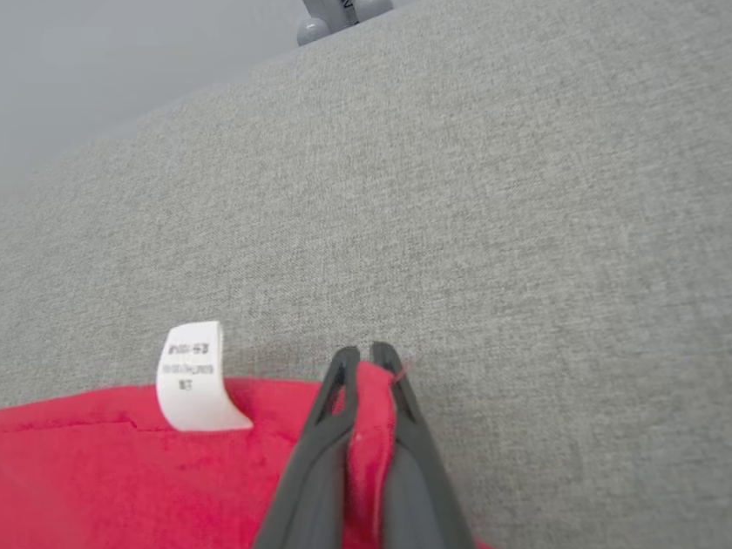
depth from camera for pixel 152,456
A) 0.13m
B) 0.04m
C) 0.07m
A)

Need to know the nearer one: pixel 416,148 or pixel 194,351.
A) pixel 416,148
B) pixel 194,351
B)

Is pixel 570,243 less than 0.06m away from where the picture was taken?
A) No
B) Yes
A)

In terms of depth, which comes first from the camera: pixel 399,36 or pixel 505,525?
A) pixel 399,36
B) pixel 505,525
B)

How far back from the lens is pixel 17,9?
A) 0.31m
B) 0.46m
B)

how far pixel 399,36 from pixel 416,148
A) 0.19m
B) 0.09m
B)

